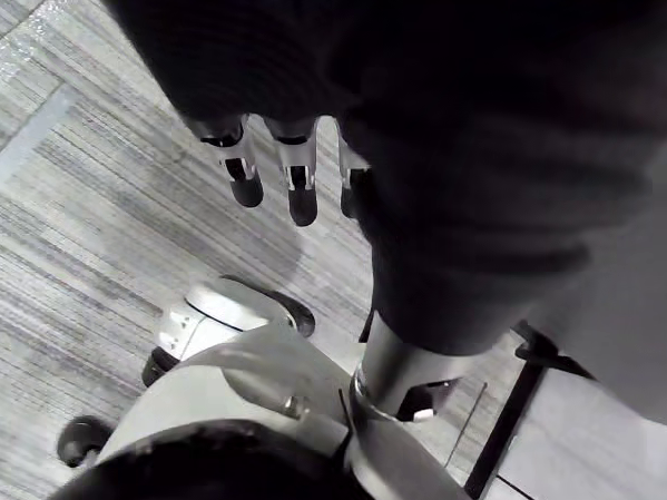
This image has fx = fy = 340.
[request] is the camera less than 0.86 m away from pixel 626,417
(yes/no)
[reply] yes
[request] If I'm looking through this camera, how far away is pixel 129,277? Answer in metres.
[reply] It's about 0.539 m away.
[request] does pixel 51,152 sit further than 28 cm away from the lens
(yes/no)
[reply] yes
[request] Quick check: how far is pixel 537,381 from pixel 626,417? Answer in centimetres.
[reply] Roughly 17.3 cm.
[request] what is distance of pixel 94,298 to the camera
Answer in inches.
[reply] Maybe 20.7 in.
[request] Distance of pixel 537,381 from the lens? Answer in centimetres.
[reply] 69.9 cm or so.
